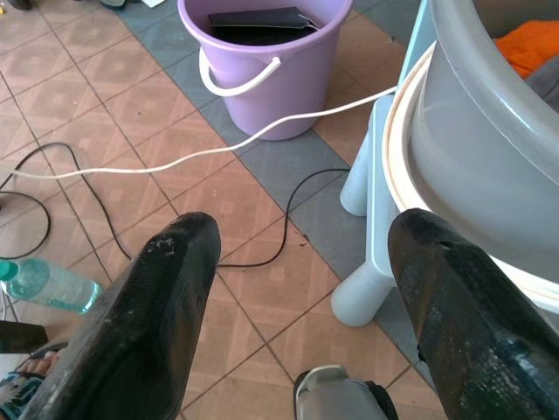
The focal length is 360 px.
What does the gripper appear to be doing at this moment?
It seems to be held open and empty above a tiled floor, near some household containers.
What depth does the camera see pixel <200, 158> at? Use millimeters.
I'd estimate 852 mm.
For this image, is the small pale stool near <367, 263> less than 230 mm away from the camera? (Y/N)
N
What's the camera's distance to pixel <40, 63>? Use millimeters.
That's 1010 mm.
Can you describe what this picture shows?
Two dark gripper fingers are seen above a tiled floor with a purple bucket, a grey tub on a pale blue stand, some cables and a clear plastic bottle.
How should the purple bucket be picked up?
Lift it by its white handle and keep it upright so that the things inside don't fall out.
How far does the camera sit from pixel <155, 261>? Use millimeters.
I'd say 67 mm.
